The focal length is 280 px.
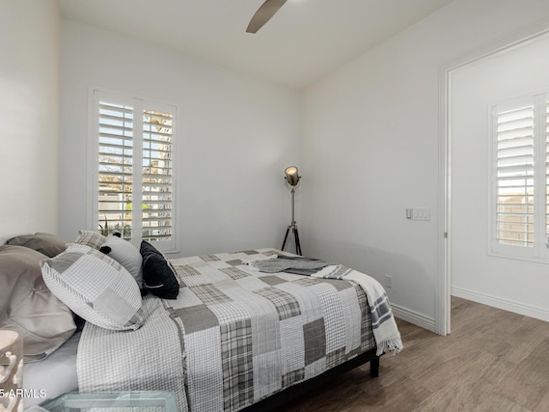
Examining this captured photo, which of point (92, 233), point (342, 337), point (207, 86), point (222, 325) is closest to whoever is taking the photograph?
point (222, 325)

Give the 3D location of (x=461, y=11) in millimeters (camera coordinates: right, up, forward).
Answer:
(1626, 1689, 2320)

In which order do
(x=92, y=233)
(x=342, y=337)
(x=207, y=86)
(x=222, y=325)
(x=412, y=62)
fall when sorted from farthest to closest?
(x=207, y=86)
(x=412, y=62)
(x=92, y=233)
(x=342, y=337)
(x=222, y=325)

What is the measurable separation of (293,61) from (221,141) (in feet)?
4.49

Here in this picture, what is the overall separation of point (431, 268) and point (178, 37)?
3536 mm

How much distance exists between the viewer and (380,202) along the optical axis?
3.09 metres

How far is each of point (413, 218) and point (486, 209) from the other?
131 centimetres

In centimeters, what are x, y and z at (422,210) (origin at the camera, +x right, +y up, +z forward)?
(146, -5, 266)

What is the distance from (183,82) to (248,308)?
296 centimetres

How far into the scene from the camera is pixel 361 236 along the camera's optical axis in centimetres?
334

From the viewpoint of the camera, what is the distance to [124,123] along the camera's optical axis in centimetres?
307

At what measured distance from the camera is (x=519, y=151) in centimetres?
301

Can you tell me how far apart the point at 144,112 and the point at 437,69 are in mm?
3061

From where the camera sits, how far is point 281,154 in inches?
165

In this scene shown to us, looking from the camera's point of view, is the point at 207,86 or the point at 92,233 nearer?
the point at 92,233

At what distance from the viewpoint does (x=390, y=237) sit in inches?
117

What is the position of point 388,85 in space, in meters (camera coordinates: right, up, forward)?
(1.26, 1.33, 2.99)

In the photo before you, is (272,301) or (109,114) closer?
(272,301)

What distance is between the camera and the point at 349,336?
1701 millimetres

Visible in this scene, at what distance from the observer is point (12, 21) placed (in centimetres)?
155

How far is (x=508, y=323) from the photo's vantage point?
8.88 feet

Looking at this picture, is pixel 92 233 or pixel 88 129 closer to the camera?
pixel 92 233

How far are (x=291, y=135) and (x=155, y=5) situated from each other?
232 centimetres
